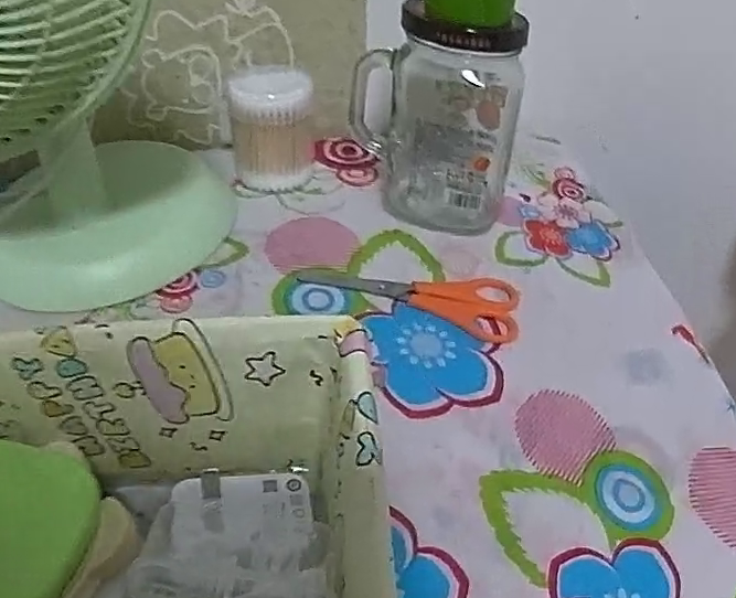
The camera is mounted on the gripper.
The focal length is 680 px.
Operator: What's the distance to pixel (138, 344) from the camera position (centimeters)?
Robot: Approx. 23 centimeters
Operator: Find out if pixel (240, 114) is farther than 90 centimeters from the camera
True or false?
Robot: False
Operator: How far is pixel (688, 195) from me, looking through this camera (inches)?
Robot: Approx. 26 inches
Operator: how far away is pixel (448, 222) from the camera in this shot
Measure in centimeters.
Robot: Approx. 43 centimeters
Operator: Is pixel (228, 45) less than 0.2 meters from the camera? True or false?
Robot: False
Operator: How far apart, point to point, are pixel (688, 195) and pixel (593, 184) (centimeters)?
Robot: Approx. 21 centimeters
